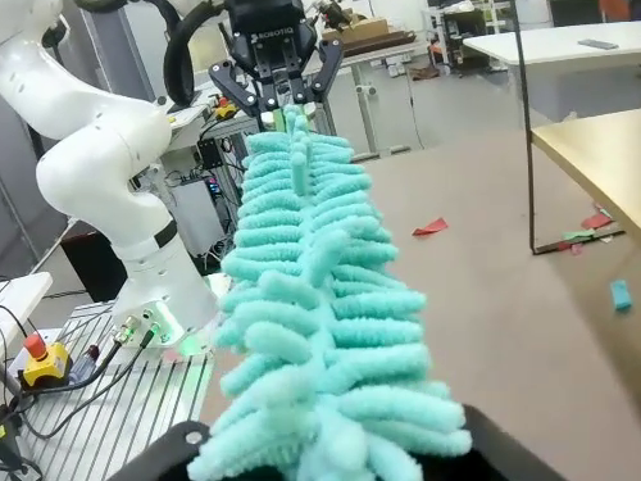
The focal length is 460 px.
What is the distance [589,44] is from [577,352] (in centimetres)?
153.8

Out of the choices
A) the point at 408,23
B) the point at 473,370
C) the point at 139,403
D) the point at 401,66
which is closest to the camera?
the point at 473,370

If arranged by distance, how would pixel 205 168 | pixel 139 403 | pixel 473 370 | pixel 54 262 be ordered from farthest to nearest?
pixel 54 262, pixel 205 168, pixel 139 403, pixel 473 370

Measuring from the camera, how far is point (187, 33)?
0.43 metres

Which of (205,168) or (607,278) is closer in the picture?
(607,278)

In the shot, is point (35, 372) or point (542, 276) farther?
point (35, 372)

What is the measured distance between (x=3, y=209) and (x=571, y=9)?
20.810 feet

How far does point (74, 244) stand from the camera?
6.706 ft

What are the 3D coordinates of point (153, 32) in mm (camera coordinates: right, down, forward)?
(-1899, -2383, 4687)

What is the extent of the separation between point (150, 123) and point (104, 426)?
493 mm

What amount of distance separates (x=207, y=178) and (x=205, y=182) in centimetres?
2.1

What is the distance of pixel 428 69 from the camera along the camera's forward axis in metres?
5.29

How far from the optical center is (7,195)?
2942mm

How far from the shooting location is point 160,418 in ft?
2.08

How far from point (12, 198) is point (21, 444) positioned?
313.3 cm

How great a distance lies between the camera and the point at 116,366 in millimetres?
751

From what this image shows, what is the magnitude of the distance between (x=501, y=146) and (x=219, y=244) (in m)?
1.87

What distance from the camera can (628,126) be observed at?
15.77 inches

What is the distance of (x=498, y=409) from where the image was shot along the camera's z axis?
0.36 metres

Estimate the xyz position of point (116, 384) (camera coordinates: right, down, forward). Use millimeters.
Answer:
(-347, 246, 710)

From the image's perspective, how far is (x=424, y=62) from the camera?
222.97 inches

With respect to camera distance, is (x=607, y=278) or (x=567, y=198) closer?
(x=607, y=278)

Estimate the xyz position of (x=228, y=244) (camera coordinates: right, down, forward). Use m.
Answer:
(-0.482, 0.021, 2.404)
